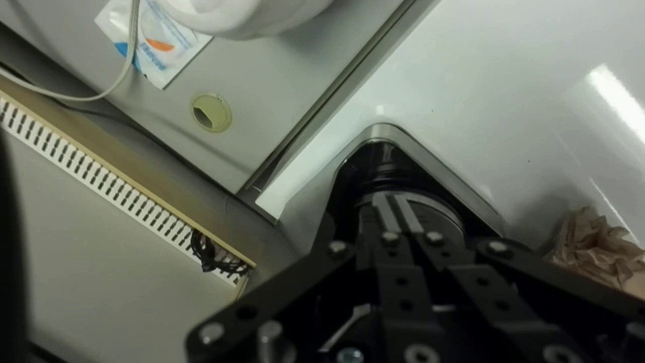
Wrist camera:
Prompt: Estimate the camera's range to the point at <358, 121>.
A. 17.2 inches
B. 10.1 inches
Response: A

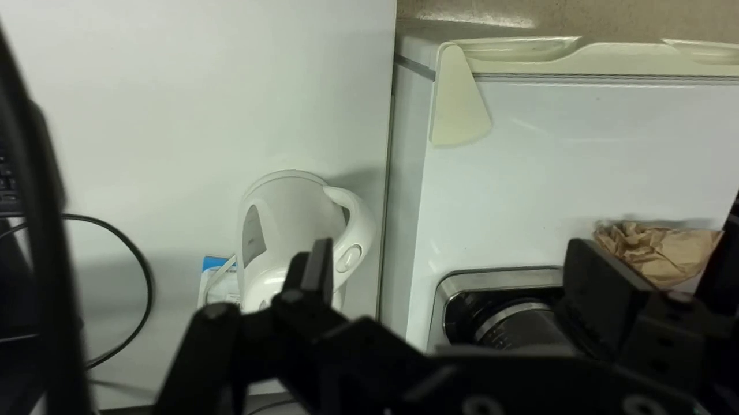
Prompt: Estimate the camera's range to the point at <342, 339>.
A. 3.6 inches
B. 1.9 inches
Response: A

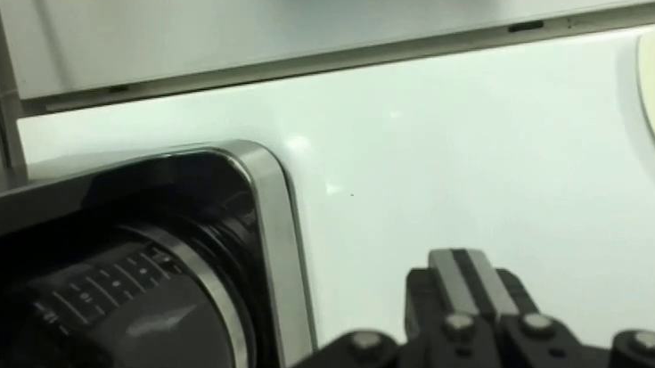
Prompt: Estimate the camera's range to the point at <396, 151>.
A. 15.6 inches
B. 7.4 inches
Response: A

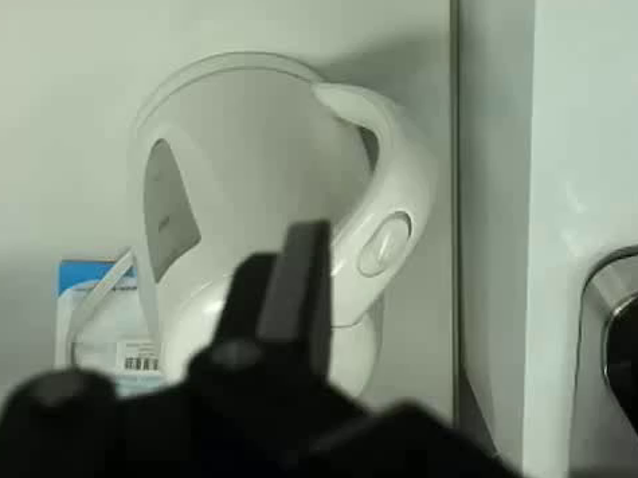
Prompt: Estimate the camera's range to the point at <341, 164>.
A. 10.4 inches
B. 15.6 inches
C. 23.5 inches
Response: C

